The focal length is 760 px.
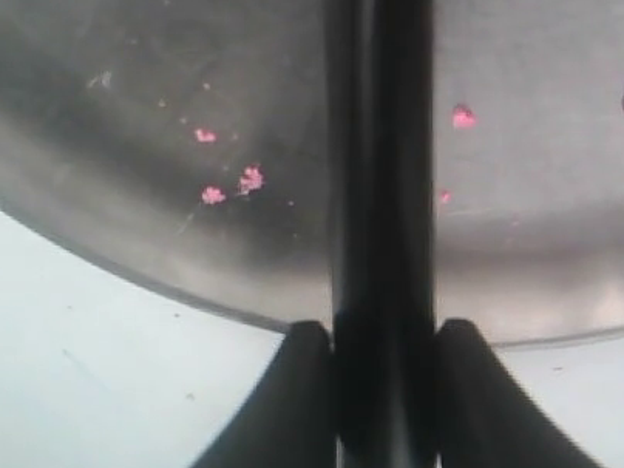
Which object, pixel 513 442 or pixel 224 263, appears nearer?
pixel 513 442

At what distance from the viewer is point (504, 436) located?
0.081 metres

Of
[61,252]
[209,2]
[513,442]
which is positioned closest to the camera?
[513,442]

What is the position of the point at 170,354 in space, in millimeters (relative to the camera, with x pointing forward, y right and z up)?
(191, -34, -30)

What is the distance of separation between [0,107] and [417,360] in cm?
10.0

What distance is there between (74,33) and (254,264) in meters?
0.059

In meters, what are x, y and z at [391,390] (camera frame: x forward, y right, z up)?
(0.098, 0.010, -0.020)

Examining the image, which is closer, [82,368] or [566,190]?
[566,190]

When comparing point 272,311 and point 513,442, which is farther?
point 272,311

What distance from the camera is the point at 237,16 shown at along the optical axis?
14.4 cm

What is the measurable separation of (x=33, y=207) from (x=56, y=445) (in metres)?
0.076

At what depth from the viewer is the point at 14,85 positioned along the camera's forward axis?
0.504 feet

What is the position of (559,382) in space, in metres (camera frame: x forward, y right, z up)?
(0.190, 0.063, -0.038)

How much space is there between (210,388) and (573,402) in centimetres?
9.3

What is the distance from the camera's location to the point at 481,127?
15.3cm

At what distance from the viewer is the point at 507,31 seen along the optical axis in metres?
0.143

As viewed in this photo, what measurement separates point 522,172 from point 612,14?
0.116 ft

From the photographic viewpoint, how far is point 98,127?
0.515 ft

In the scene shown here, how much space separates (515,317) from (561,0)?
6.9cm

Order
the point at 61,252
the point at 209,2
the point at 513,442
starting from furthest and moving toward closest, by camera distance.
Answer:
the point at 61,252, the point at 209,2, the point at 513,442

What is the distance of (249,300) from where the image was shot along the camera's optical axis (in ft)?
0.563

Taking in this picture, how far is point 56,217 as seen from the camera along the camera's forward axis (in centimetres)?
16.4

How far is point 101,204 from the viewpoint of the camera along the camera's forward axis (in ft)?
0.536
